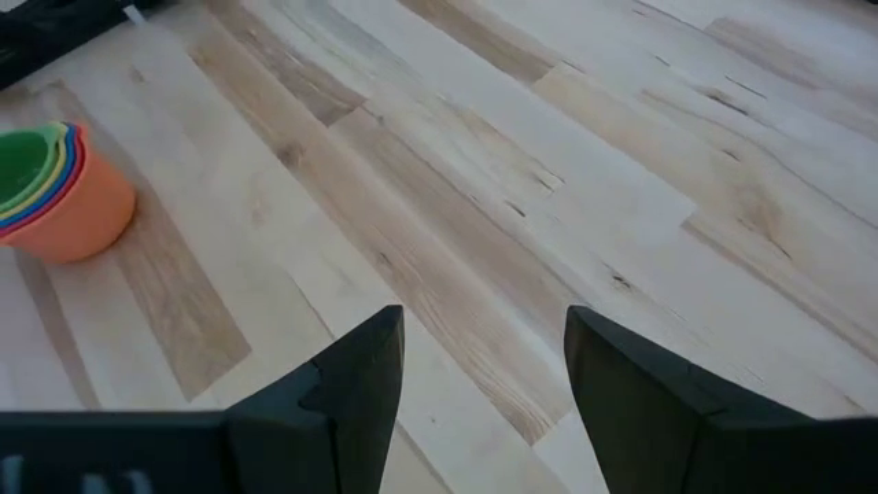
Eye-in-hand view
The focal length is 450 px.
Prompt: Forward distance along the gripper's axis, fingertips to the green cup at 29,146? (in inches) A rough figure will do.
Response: 8in.

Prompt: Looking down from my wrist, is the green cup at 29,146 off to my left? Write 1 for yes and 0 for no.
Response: 1

